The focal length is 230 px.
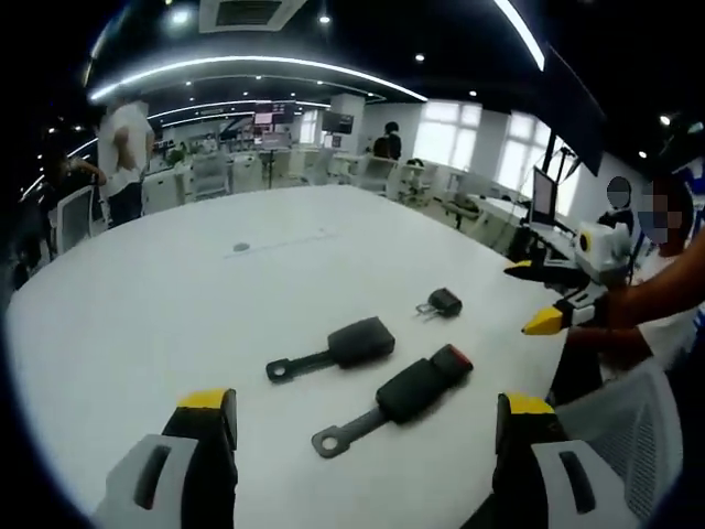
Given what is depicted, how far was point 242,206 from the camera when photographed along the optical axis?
2.271 feet

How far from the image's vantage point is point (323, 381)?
0.24 meters

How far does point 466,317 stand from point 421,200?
4532 mm

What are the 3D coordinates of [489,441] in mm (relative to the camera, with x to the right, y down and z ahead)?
(147, 183, 192)

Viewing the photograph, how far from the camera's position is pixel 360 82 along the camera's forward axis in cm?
421.4

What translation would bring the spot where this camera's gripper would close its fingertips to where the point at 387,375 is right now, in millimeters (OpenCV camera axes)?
(27, 54, 150)

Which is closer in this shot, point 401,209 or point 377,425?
point 377,425

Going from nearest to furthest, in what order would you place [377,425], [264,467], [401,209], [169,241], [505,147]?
[264,467], [377,425], [169,241], [401,209], [505,147]

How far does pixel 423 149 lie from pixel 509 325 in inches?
230.60

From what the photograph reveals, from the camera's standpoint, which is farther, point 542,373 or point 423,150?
point 423,150

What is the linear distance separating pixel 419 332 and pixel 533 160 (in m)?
5.21

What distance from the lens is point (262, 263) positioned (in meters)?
0.42

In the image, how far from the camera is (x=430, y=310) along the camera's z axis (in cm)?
38.2

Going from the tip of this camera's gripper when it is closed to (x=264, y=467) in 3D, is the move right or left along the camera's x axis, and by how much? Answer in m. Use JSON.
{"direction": "left", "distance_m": 0.091}

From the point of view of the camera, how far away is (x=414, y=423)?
214 millimetres

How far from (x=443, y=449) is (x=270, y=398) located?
0.19m

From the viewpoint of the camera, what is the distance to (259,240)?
0.49 meters

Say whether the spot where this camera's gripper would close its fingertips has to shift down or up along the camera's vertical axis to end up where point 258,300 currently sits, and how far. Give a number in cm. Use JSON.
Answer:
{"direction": "up", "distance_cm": 3.0}

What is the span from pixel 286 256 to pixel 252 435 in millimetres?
351

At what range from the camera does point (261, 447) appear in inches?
6.44

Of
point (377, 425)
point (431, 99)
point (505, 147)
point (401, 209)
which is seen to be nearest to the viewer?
point (377, 425)

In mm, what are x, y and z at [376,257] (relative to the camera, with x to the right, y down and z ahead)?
(32, -54, 512)

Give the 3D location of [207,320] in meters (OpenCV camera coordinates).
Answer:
(-0.218, 0.054, 0.275)

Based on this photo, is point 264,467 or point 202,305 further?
point 202,305

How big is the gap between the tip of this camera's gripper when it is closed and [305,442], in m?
0.13

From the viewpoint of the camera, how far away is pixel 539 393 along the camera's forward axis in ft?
0.80

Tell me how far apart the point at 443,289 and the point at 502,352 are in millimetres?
154
